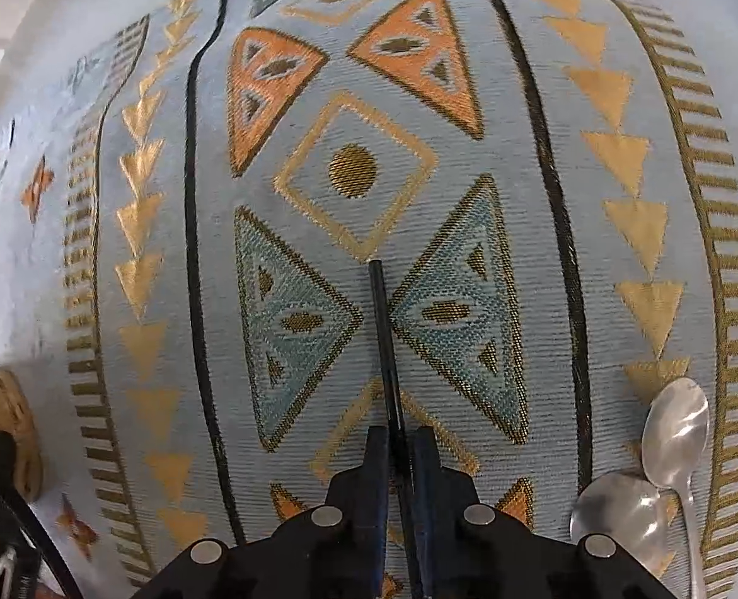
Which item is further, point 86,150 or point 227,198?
point 86,150

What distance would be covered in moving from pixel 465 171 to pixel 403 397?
72mm

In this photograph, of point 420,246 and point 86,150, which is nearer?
point 420,246

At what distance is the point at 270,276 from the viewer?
0.12 metres

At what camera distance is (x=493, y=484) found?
105 mm

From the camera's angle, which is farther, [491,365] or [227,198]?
[227,198]

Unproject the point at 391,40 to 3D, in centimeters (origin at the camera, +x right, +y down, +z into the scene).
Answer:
(0.7, -9.7, 12.1)

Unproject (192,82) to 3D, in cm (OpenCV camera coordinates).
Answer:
(-7.7, -9.6, 13.8)

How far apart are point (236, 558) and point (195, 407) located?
0.08 metres

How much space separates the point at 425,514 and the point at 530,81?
13.5cm

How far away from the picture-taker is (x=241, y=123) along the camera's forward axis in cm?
13.0

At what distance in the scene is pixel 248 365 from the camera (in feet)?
0.41

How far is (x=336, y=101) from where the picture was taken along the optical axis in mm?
123

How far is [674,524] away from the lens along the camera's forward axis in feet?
0.29

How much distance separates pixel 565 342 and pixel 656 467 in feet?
0.19

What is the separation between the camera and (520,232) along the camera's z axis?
4.29 inches

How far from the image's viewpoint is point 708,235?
0.309 feet

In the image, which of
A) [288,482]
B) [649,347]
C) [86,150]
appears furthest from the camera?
[86,150]

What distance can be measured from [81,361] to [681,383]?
0.24m

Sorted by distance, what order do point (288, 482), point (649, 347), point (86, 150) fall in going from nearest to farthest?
point (649, 347) → point (288, 482) → point (86, 150)

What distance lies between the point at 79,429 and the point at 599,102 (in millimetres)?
254

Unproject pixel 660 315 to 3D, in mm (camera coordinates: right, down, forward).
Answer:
(92, 3, 97)

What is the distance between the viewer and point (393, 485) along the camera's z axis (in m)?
0.11
